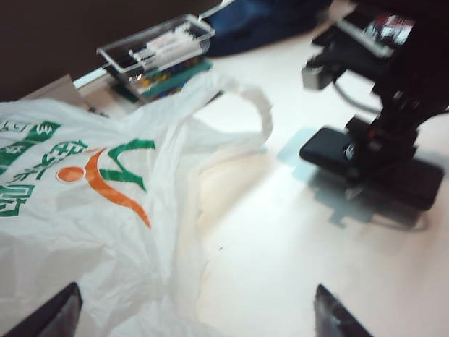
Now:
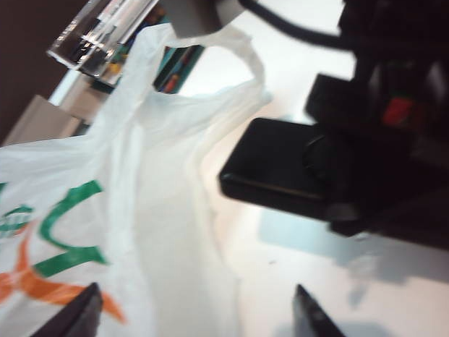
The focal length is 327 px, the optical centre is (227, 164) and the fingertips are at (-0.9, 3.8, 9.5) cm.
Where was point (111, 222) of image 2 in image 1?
[155, 169]
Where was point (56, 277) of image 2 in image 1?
[111, 182]
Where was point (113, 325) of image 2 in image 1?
[143, 225]
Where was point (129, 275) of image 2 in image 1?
[159, 203]
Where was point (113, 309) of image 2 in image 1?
[144, 216]
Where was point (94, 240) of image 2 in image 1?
[142, 174]
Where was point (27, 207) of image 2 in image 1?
[82, 143]
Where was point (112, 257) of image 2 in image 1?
[149, 188]
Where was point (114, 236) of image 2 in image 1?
[155, 177]
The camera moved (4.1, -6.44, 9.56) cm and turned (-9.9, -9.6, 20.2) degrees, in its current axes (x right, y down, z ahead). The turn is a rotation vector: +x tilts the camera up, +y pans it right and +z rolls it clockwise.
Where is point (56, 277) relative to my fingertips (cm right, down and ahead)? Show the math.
Match in image 1: (111, 182)
Lens distortion: small
With the camera's turn undone = (111, 182) rotated by (9.9, 9.6, -20.2) degrees = (172, 155)
Shift in y = 155 - 277 = -122 px
Pixels from centre = 155 - 164 = -9 px
Depth = (focal length * move down - pixels from centre * move ahead) / shift = (327 * (-6.44) - (-9) * 9.56) / (-122) = (-2105.88 - (-86.04)) / (-122) = -2019.84 / (-122) = 16.6 cm
Right of the camera = (x - centre x) * depth / focal length = (56 - 227) * 16.6 / 327 = -8.7 cm
Down from the camera = (y - centre y) * depth / focal length = (277 - 164) * 16.6 / 327 = 5.7 cm
From the fingertips = (right, down, depth) - fingertips = (-8.7, 5.7, 16.6) - (-0.9, 3.8, 9.5) = (-7.8, 1.9, 7.1) cm
Between the fingers? no
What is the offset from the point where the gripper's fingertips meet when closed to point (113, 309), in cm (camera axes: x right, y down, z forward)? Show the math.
Match in image 1: (144, 216)
Lens distortion: small
With the camera's turn undone = (144, 216) rotated by (9.9, 9.6, -20.2) degrees = (213, 174)
Shift in y = 174 - 309 = -135 px
Pixels from centre = 174 - 164 = 10 px
Depth = (focal length * move down - pixels from centre * move ahead) / shift = (327 * (-6.44) - 10 * 9.56) / (-135) = (-2105.88 - 95.6) / (-135) = -2201.48 / (-135) = 16.3 cm
Right of the camera = (x - centre x) * depth / focal length = (113 - 227) * 16.3 / 327 = -5.7 cm
Down from the camera = (y - centre y) * depth / focal length = (309 - 164) * 16.3 / 327 = 7.2 cm
From the fingertips = (right, down, depth) - fingertips = (-5.7, 7.2, 16.3) - (-0.9, 3.8, 9.5) = (-4.8, 3.4, 6.8) cm
Between the fingers? no
